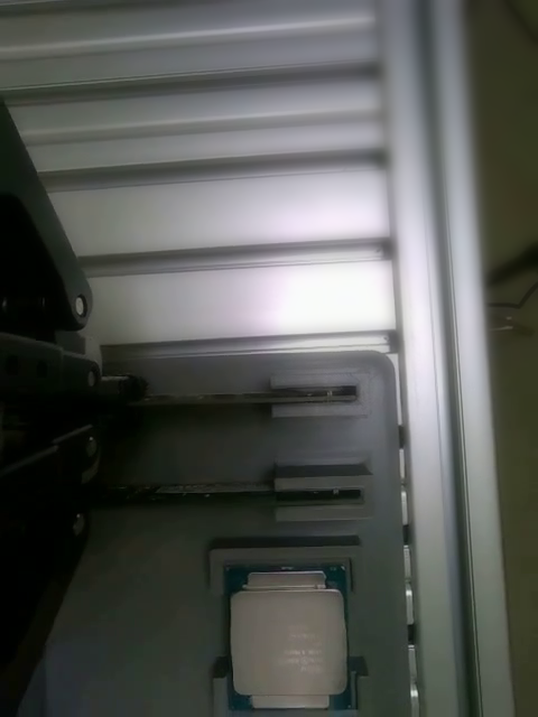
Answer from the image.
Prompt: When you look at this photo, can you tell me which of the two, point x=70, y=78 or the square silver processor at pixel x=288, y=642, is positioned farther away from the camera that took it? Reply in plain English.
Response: In this photo, of point x=70, y=78 and the square silver processor at pixel x=288, y=642, the more distant one is point x=70, y=78.

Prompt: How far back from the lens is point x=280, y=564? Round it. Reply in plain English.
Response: As far as I can tell, point x=280, y=564 is 0.16 metres from the camera.

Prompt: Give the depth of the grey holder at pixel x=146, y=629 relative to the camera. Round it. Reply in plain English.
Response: The camera is separated from the grey holder at pixel x=146, y=629 by 0.17 metres.

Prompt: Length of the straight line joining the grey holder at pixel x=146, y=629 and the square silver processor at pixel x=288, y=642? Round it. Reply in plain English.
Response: The 3D distance between the grey holder at pixel x=146, y=629 and the square silver processor at pixel x=288, y=642 comes to 0.06 metres.

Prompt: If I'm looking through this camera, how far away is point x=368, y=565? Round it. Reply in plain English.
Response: The camera depth at point x=368, y=565 is 0.17 metres.

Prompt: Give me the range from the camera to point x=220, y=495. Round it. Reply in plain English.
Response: From the viewpoint of this photo, point x=220, y=495 is 0.17 metres away.

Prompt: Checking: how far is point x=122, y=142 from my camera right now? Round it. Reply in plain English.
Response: Seen from the camera, point x=122, y=142 lies at a depth of 0.19 metres.

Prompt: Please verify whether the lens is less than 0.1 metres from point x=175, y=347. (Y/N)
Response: N

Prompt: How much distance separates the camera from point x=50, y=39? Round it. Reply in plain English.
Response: Point x=50, y=39 has a depth from the camera of 0.20 metres.

